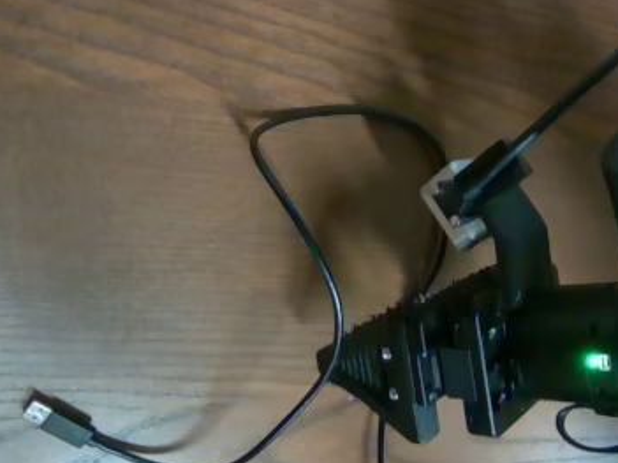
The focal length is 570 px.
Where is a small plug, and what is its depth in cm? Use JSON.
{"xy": [53, 416], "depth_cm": 32.0}
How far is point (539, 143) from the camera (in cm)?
41.8
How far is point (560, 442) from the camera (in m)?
0.49
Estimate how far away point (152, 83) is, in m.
0.31
